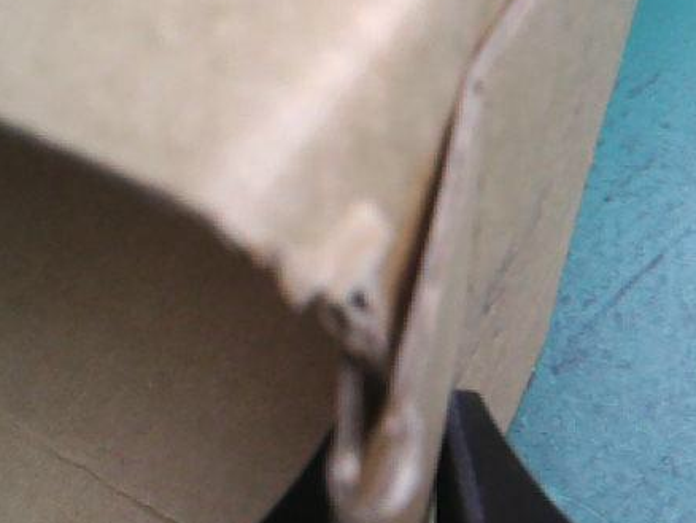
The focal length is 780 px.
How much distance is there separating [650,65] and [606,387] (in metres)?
0.119

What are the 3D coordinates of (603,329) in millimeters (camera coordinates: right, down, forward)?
(80, 21, 241)

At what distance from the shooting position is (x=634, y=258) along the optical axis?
248mm

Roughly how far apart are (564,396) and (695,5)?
15.6cm

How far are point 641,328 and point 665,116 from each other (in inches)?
3.08

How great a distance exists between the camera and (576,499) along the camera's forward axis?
0.222m

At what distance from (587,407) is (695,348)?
38mm

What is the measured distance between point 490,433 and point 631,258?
0.537 feet

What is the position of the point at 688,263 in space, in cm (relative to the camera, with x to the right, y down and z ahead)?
(10.9, 0.1, 24.5)

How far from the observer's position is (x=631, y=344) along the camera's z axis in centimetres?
23.8

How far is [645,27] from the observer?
28.1 centimetres

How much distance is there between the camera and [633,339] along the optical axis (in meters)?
0.239

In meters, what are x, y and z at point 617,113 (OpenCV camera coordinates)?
(0.094, -0.052, 0.270)

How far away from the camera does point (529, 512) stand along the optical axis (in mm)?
85

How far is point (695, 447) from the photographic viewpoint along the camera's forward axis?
22.4cm

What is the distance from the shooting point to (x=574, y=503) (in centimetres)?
22.2

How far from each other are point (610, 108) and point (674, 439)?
115 millimetres

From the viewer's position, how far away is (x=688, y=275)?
0.798ft
